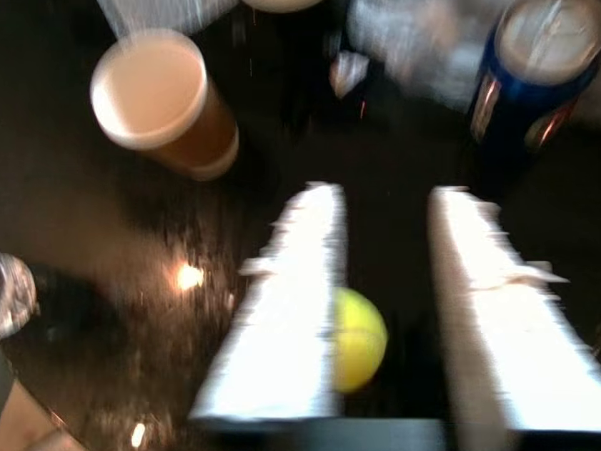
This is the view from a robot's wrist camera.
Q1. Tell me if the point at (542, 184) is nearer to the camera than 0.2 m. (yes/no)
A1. No.

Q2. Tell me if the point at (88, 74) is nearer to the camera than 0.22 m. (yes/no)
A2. No.

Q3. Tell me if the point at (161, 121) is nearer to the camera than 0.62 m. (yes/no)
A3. Yes.

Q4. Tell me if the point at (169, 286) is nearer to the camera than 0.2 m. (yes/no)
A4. No.

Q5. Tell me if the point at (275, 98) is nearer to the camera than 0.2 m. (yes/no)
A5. No.

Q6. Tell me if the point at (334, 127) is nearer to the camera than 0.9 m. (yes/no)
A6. Yes.

